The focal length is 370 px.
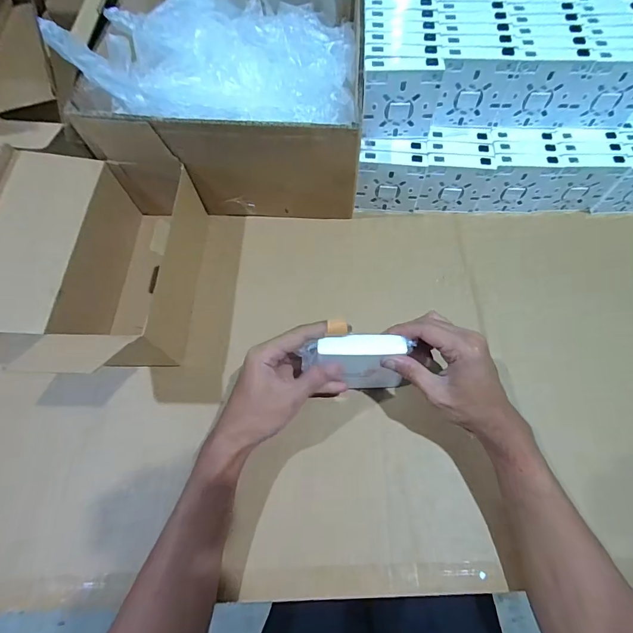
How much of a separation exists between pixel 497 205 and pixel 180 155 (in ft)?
1.378

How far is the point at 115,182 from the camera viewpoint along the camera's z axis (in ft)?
1.518

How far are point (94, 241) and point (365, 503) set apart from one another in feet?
1.315

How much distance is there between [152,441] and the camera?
1.329ft

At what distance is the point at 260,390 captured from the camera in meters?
0.333

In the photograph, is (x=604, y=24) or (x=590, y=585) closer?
(x=590, y=585)

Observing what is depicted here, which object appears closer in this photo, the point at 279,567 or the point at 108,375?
the point at 279,567

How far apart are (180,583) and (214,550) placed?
0.032m

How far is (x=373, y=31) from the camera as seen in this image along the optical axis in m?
0.415

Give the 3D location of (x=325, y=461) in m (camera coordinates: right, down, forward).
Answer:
(0.011, 0.152, 0.388)

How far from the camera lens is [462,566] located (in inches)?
13.42

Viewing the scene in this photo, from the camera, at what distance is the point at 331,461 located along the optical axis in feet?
1.273

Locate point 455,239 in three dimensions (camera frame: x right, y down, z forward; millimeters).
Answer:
(198, -109, 507)

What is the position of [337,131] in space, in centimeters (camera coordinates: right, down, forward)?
(2.3, -19.4, 38.5)

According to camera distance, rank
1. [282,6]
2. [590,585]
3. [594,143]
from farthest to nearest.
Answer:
[282,6]
[594,143]
[590,585]

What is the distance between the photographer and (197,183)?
47.1 centimetres

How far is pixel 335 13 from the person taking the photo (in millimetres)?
547

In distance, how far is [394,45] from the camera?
0.404 metres

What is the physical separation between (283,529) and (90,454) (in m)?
0.218

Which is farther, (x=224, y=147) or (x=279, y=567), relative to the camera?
(x=224, y=147)

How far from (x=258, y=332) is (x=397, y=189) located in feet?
0.865

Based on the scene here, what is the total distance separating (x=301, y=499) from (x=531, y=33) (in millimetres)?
579

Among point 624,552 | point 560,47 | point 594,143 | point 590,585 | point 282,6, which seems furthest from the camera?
point 282,6
